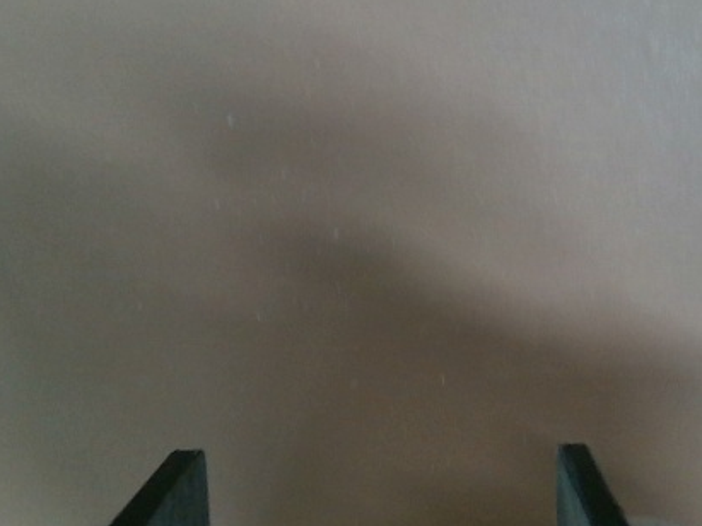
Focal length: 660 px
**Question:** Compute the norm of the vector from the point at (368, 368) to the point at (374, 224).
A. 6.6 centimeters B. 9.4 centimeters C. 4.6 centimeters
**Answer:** A

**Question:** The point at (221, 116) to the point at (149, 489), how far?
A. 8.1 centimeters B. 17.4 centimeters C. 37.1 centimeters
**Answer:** B

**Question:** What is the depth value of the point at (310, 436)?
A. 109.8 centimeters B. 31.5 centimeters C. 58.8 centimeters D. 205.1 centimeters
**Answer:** B

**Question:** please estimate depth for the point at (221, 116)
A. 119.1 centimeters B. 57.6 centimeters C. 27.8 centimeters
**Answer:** C

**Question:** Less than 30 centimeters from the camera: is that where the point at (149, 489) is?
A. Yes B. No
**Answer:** A

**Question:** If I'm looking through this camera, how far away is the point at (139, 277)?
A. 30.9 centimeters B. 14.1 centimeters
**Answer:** A

